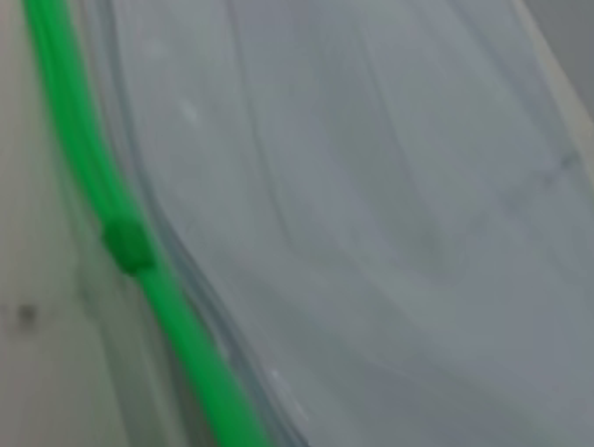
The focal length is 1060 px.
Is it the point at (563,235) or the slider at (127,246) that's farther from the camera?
point at (563,235)
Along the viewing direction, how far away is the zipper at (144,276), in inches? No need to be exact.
8
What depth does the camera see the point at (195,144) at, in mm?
242
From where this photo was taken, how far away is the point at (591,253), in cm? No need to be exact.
37
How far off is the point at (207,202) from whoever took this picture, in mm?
236
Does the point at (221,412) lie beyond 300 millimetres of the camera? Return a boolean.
False
